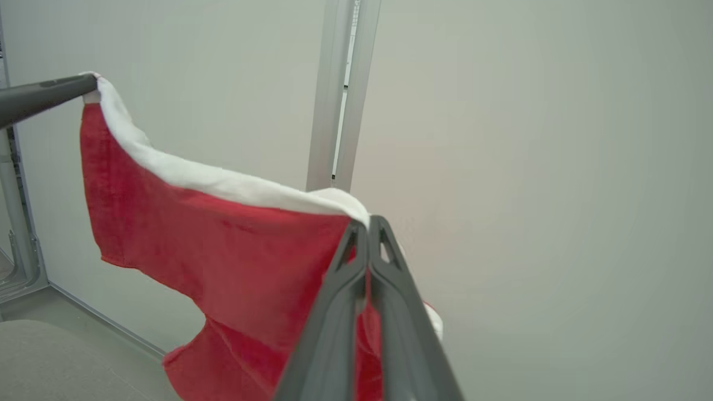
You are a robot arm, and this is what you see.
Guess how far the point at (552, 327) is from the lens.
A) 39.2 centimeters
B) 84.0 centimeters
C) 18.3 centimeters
A
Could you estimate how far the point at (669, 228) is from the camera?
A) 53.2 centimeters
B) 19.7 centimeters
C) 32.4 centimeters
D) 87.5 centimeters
C
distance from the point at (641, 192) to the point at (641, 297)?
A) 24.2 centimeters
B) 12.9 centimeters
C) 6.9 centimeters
B
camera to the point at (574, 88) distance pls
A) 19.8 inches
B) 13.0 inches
B
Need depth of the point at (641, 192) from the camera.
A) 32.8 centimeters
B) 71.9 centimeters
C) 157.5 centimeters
A
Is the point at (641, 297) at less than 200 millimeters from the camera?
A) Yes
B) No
B
